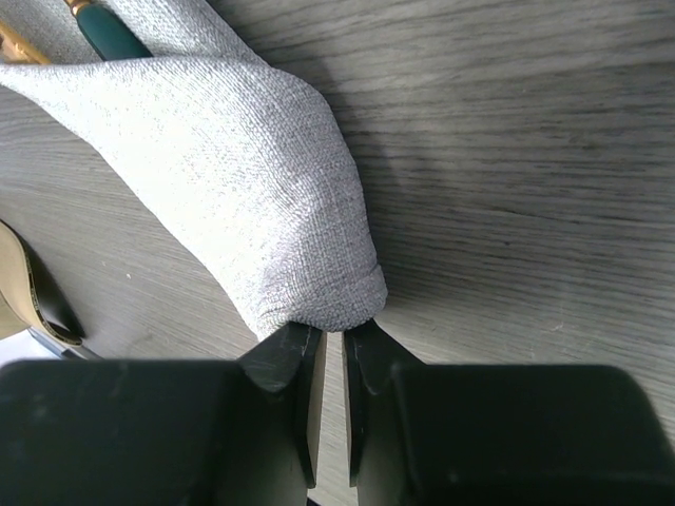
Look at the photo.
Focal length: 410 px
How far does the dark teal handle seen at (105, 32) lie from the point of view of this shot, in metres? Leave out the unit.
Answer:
0.126
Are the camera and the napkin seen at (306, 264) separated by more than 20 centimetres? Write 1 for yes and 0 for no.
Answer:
0
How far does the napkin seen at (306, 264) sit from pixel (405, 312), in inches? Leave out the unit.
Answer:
1.8
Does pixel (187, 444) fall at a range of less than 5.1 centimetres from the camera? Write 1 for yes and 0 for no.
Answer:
1
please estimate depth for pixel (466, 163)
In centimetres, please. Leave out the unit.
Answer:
10.0
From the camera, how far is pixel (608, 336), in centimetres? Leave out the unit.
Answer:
10.1
